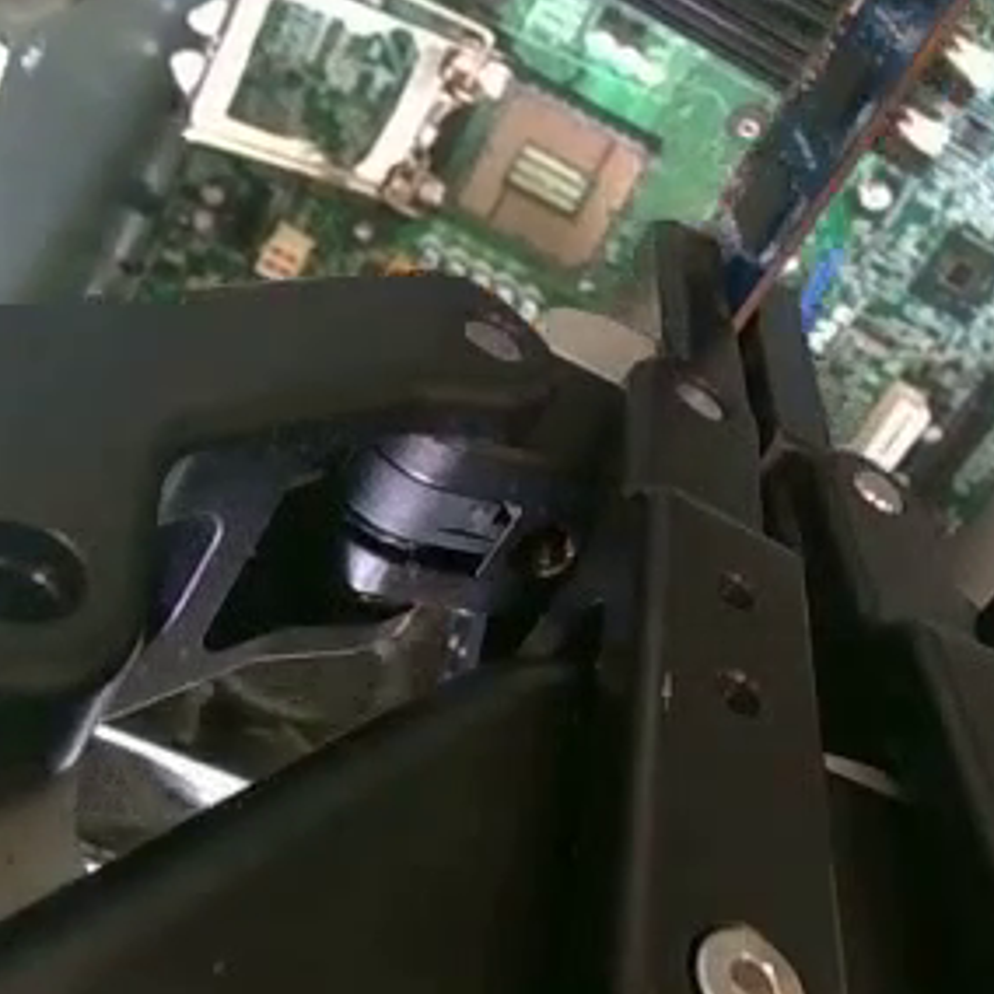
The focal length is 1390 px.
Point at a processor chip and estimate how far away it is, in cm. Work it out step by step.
Position in the image: (558, 169)
Edges: (483, 143), (621, 212)
Size in the image = sqrt((621 - 483)^2 + (212 - 143)^2) = 154 px
Actual size ≈ 4.0 cm
Depth = focal length * actual size / size in the image = 1390 * 4.0 / 154 = 36.1 cm
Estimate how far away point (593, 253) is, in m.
0.376
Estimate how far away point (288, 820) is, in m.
0.069
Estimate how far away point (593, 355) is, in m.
0.129
